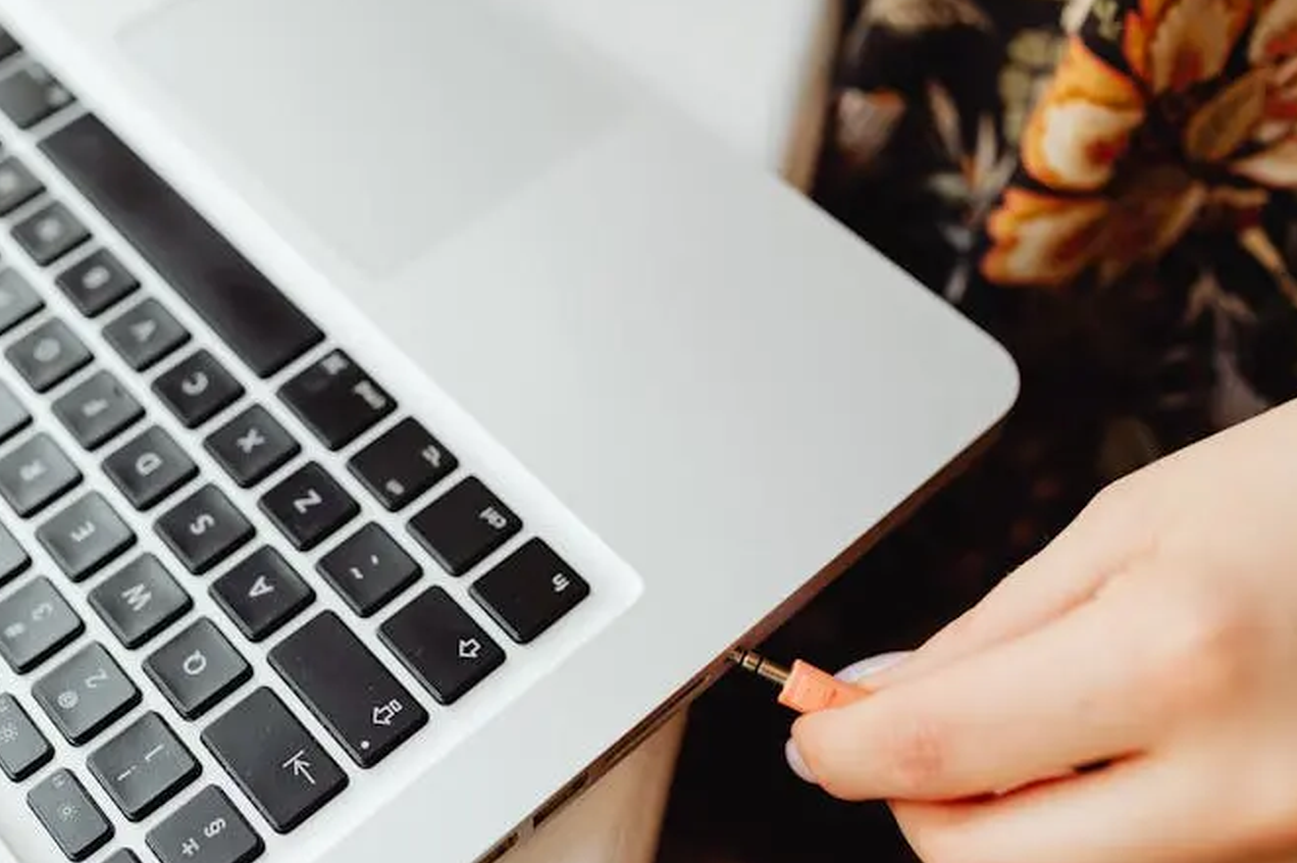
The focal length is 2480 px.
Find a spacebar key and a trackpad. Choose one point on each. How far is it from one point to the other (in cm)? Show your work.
Spacebar key: at (183, 246), depth: about 62.3 cm
Trackpad: at (367, 85), depth: about 65.2 cm
Difference across the image: about 6.3 cm
Depth difference = 65.2 - 62.3 = 2.9 cm
Distance = sqrt(difference across the image^2 + depth difference^2) = sqrt(6.3^2 + 2.9^2) = 6.9 cm
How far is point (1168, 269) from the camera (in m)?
0.72
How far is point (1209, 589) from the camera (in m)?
0.49
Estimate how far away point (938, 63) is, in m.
0.70
